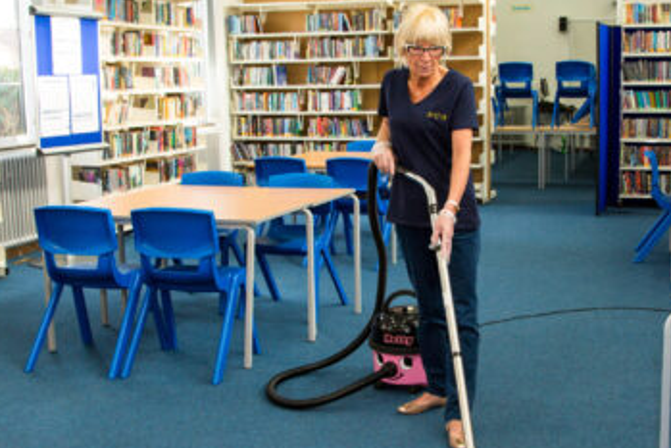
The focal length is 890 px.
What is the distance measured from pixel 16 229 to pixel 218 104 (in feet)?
10.9

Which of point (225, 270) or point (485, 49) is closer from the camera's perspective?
point (225, 270)

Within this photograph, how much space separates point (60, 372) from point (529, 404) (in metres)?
2.21

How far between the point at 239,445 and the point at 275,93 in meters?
7.06

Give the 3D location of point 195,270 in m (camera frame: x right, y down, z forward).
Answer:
(-0.65, 0.21, 4.23)

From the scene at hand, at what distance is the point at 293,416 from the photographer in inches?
144

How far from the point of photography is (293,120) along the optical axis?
9939 mm

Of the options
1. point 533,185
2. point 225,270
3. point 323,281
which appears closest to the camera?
point 225,270

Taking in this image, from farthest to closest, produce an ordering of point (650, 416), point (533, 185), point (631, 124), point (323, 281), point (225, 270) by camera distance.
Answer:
point (533, 185), point (631, 124), point (323, 281), point (225, 270), point (650, 416)

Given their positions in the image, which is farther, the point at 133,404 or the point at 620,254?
the point at 620,254

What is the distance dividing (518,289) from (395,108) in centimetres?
286

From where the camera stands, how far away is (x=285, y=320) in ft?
16.8

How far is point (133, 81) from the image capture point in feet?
26.0

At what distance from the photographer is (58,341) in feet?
15.9

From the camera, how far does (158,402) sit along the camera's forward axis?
390 cm

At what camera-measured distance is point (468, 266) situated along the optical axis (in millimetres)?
3042

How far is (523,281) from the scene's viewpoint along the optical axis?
5868mm

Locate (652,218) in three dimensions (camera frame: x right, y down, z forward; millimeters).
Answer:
(3054, -55, 8314)

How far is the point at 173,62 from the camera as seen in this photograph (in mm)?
8587

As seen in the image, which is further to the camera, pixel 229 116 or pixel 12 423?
pixel 229 116

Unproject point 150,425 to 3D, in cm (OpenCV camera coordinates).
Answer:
(-73, 80, 365)

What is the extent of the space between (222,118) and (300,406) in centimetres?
677

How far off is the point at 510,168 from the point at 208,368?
29.4ft
